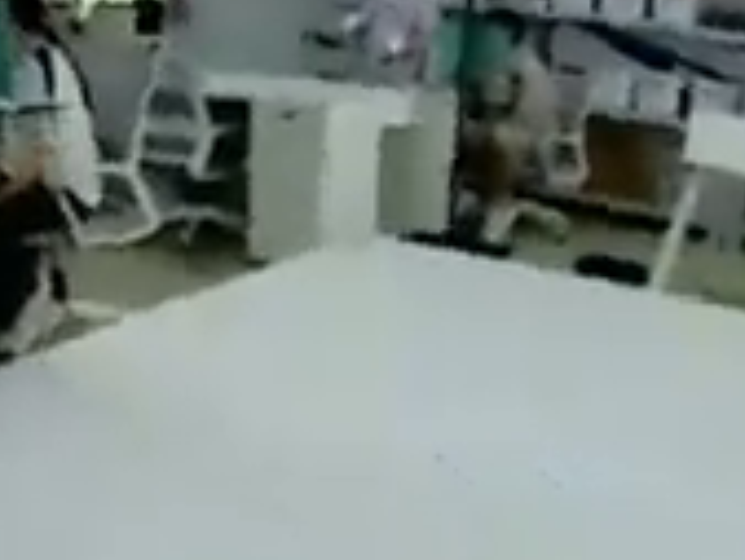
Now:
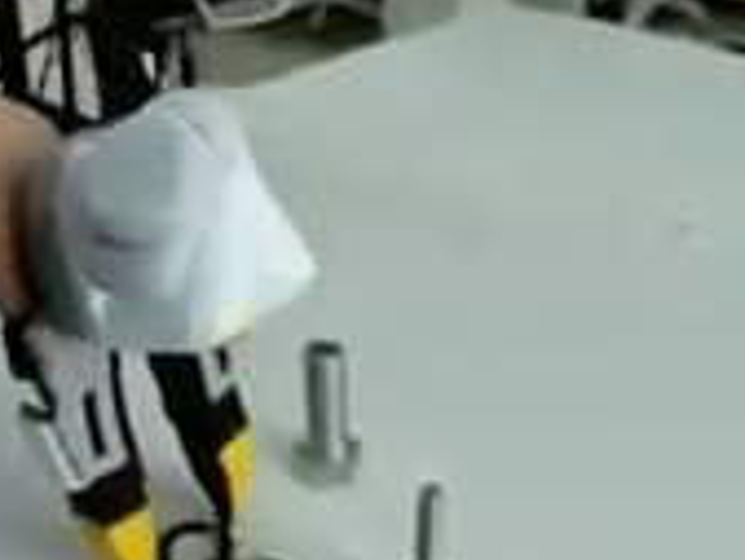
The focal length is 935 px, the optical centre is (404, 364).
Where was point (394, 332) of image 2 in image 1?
out of view
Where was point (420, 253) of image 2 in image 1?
[269, 496]
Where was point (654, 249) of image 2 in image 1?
[490, 484]
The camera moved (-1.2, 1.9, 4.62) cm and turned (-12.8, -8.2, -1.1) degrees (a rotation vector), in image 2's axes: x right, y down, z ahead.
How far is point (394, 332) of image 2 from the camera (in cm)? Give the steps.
In image 1: out of view, so can't triangulate
Depth ~ 54.0 cm
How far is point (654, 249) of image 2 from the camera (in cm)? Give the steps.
In image 1: (490, 484)
Lens distortion: too large to triangulate
Depth ~ 63.6 cm
